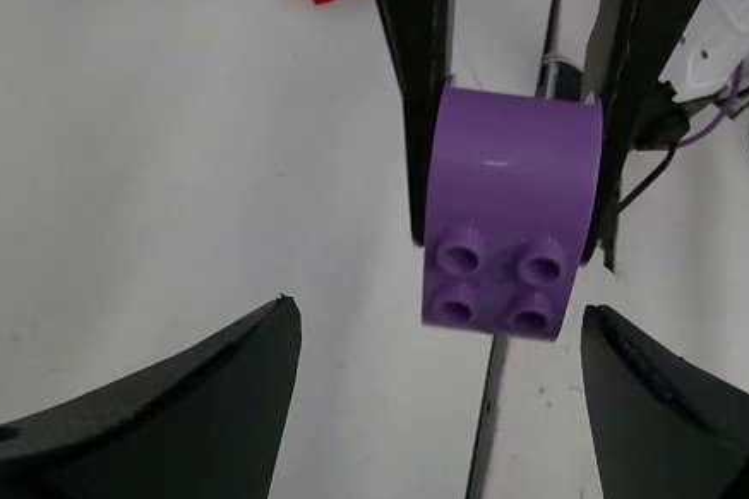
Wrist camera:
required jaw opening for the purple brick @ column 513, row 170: 3.1cm.
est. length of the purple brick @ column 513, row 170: 5.1cm.
